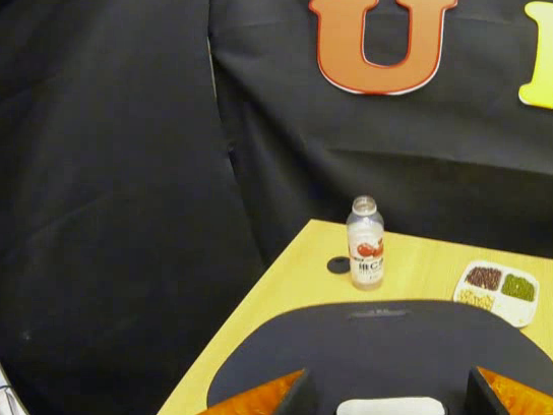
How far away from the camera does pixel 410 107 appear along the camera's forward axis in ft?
2.121

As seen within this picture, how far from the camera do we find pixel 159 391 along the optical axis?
2.720ft

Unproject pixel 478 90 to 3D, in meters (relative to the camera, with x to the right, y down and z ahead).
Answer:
(0.391, -0.301, 0.549)

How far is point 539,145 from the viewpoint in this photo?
0.514 meters

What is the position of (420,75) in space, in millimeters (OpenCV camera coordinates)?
(277, -333, 601)

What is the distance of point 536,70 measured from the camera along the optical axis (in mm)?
457

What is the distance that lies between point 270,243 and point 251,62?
1.986 feet

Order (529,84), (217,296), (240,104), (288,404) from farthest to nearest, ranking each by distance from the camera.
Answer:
(217,296) → (240,104) → (529,84) → (288,404)

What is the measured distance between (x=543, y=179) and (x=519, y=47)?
0.347m

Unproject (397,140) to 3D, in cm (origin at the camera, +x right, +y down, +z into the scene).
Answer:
(26.3, -17.6, 68.5)

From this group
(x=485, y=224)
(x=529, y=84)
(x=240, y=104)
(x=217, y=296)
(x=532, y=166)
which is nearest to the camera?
(x=529, y=84)

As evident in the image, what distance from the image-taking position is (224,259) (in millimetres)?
957

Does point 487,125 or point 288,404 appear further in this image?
point 487,125

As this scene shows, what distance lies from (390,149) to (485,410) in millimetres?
687

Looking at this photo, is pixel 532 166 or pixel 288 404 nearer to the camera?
pixel 288 404

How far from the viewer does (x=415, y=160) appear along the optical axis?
681mm

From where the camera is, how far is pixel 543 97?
18.53 inches

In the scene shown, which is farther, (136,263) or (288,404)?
(136,263)

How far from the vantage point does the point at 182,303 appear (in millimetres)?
876

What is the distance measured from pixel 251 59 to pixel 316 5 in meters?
0.213

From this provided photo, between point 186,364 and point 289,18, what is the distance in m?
1.104

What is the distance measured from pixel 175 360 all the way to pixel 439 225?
88.6 centimetres

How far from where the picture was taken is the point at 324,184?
0.832 m
